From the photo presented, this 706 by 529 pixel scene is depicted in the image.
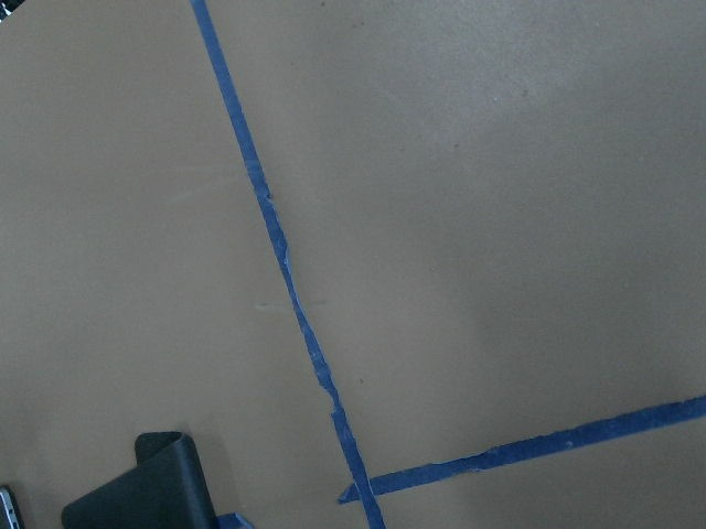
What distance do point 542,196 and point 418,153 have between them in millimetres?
68

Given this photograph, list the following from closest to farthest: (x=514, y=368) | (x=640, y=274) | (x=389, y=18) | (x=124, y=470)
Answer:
(x=640, y=274) → (x=514, y=368) → (x=389, y=18) → (x=124, y=470)

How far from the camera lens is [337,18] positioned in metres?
0.294

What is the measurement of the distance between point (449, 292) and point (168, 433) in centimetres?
21.2

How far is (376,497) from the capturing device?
0.288 meters

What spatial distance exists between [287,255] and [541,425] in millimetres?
167

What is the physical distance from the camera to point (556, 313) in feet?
0.828

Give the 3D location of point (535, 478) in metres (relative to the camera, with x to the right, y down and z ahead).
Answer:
(0.091, 0.109, 0.256)

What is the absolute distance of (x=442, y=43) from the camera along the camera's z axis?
272 mm

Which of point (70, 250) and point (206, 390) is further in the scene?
point (70, 250)

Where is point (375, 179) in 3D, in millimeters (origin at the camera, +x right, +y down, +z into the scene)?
(12, -47, 286)

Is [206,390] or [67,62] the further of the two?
[67,62]

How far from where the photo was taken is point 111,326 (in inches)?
14.18

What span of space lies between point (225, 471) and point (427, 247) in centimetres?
19.3

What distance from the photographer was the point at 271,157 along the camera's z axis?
1.020 ft

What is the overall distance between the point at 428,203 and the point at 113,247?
0.744ft

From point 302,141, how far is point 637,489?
251 mm

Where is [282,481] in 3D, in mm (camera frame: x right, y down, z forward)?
(-43, 133, 310)

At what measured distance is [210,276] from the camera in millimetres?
328

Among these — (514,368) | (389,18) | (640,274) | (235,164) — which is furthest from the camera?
(235,164)

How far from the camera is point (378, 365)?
0.287 m

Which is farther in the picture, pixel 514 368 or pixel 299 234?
pixel 299 234

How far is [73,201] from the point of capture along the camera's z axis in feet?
1.221
